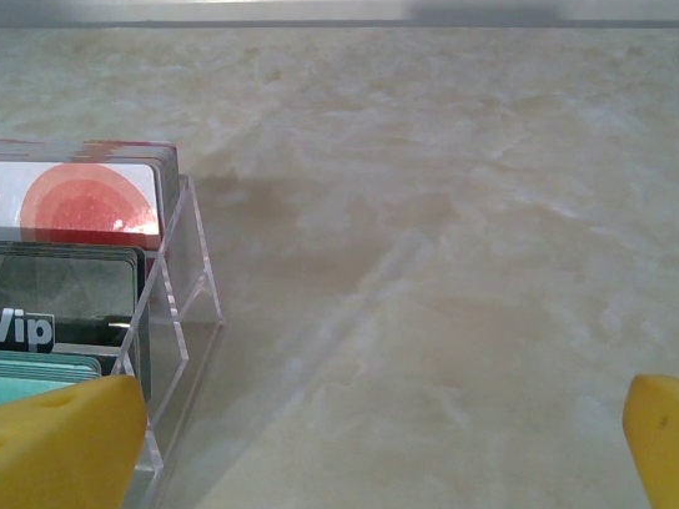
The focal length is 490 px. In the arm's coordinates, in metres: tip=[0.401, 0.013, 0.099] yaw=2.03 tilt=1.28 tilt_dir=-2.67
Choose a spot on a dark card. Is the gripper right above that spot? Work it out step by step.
Dark card: pixel (59, 298)
Going straight down, the gripper lands: below the image
Offset right in the image ≈ -0.109 m
Offset up in the image ≈ 0.055 m
Image right, in the arm's axes = (cos(yaw), sin(yaw)) = (cos(2.03), sin(2.03)) = (-0.443, 0.896)
Image up, in the arm's axes = (-sin(yaw), cos(yaw)) = (-0.896, -0.443)
Move = offset right · image right + offset up · image up = -0.109 · (-0.443, 0.896) + 0.055 · (-0.896, -0.443) = (-0.001, -0.122) m
New position = tip + move = (0.401, 0.013) + (-0.001, -0.122) = (0.400, -0.109) m
Length of the move = √((-0.001)² + (-0.122)²) = 0.122 m
Lined up (within 0.02 m)? 0.122 ≥ 0.02, so no
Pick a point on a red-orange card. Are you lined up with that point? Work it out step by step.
Red-orange card: pixel (90, 196)
Going straight down, the gripper lands: below the image
Offset right in the image ≈ -0.103 m
Offset up in the image ≈ 0.085 m
Image right, in the arm's axes = (cos(yaw), sin(yaw)) = (cos(2.03), sin(2.03)) = (-0.443, 0.896)
Image up, in the arm's axes = (-sin(yaw), cos(yaw)) = (-0.896, -0.443)
Move = offset right · image right + offset up · image up = -0.103 · (-0.443, 0.896) + 0.085 · (-0.896, -0.443) = (-0.031, -0.130) m
New position = tip + move = (0.401, 0.013) + (-0.031, -0.130) = (0.370, -0.117) m
Length of the move = √((-0.031)² + (-0.130)²) = 0.134 m
Lined up (within 0.02 m)? 0.134 ≥ 0.02, so no
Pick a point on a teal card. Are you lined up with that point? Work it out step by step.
Teal card: pixel (35, 367)
Going straight down, the gripper lands: below the image
Offset right in the image ≈ -0.104 m
Offset up in the image ≈ 0.030 m
Image right, in the arm's axes = (cos(yaw), sin(yaw)) = (cos(2.03), sin(2.03)) = (-0.443, 0.896)
Image up, in the arm's axes = (-sin(yaw), cos(yaw)) = (-0.896, -0.443)
Move = offset right · image right + offset up · image up = -0.104 · (-0.443, 0.896) + 0.030 · (-0.896, -0.443) = (0.019, -0.106) m
New position = tip + move = (0.401, 0.013) + (0.019, -0.106) = (0.420, -0.093) m
Length of the move = √(0.019² + (-0.106)²) = 0.108 m
Lined up (within 0.02 m)? 0.108 ≥ 0.02, so no
